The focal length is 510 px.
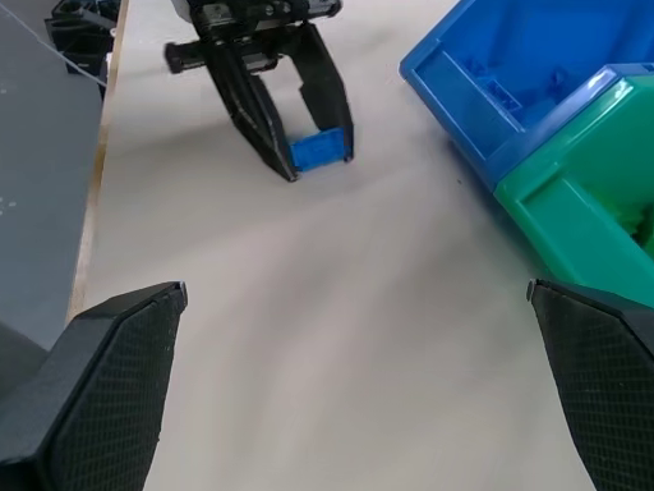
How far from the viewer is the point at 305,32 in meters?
0.280

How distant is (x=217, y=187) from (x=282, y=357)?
11.0cm

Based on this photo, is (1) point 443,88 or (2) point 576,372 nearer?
(2) point 576,372

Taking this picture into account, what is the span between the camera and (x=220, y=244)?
236 millimetres

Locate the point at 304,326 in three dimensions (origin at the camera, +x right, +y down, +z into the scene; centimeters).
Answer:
(-0.9, 3.3, 20.3)

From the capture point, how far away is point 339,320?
206 millimetres

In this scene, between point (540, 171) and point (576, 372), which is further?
point (540, 171)

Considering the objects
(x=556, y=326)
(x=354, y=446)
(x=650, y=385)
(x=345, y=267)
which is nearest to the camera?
(x=650, y=385)

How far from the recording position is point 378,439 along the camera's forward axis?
0.169 meters

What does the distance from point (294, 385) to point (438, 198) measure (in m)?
0.133

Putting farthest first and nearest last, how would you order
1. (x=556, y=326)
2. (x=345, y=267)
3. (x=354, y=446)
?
(x=345, y=267) > (x=354, y=446) > (x=556, y=326)

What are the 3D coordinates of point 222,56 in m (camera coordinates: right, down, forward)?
(-0.051, -0.092, 0.252)

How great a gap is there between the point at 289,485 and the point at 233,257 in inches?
4.21

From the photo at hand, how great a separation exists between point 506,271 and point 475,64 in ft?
0.449

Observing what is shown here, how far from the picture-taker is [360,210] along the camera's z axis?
25.8 cm

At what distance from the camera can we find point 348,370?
18.9 cm

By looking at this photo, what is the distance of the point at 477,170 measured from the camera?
234 mm

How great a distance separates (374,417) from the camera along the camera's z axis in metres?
0.175

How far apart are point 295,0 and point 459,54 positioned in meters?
0.097

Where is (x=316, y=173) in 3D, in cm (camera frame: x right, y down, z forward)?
(-0.6, -3.9, 27.8)

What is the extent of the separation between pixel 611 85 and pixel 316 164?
0.447ft

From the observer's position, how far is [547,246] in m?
0.193

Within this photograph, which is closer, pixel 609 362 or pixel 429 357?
pixel 609 362
